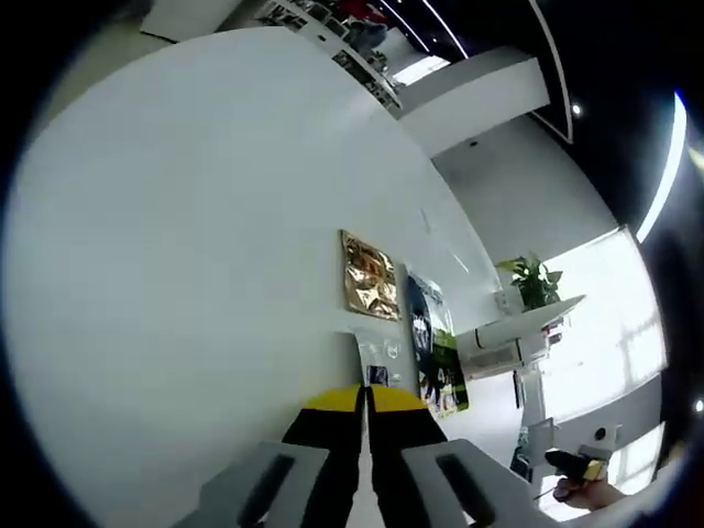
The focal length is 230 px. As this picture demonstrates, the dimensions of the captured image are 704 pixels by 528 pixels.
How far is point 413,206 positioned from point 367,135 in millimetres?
137

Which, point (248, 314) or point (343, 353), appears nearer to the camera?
point (248, 314)

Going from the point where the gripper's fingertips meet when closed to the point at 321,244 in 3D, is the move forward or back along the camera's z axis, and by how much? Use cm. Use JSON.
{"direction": "forward", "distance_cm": 2.0}

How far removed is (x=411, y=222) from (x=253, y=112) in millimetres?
235

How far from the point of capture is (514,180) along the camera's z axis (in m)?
2.25

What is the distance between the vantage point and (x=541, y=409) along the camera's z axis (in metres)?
1.51

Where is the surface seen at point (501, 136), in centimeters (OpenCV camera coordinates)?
(197.9, -203.0, 241.5)

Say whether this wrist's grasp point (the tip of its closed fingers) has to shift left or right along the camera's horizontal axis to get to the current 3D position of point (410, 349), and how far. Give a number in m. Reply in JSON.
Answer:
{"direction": "right", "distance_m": 0.042}

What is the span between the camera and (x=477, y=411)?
0.898ft

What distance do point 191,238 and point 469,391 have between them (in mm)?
334

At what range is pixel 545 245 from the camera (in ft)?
6.31

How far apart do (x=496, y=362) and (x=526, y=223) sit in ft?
8.62

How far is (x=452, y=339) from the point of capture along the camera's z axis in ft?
0.85

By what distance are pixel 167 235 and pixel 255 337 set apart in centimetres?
5.8

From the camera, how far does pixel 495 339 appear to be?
23.7 cm

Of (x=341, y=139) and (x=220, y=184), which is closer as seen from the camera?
(x=220, y=184)

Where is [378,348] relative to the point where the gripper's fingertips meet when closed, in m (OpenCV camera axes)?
(0.014, -0.004, 0.027)

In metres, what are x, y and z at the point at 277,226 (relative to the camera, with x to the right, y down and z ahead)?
(-0.047, -0.029, 0.120)

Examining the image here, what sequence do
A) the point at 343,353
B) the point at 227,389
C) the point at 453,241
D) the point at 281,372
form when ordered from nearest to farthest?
1. the point at 227,389
2. the point at 281,372
3. the point at 343,353
4. the point at 453,241

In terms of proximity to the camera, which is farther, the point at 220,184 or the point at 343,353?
the point at 343,353

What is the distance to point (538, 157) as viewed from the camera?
2042mm

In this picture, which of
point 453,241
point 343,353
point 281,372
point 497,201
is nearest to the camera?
point 281,372

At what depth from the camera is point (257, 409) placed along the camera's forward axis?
76mm

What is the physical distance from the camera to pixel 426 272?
27.6cm

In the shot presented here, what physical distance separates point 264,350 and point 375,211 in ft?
0.58

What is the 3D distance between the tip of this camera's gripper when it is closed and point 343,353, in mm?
12

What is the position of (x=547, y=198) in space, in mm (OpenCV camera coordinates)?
(2156, -941, 1949)
